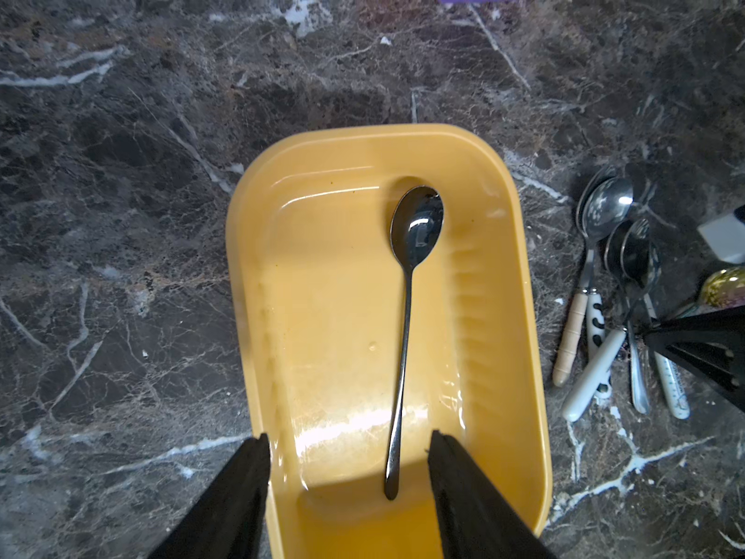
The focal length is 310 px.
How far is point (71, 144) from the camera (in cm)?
18.9
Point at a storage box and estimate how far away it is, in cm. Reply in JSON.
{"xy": [330, 299], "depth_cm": 22.0}
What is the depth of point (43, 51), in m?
0.186
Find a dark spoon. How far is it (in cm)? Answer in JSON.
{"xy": [406, 329], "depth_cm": 22.9}
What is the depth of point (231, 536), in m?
0.067
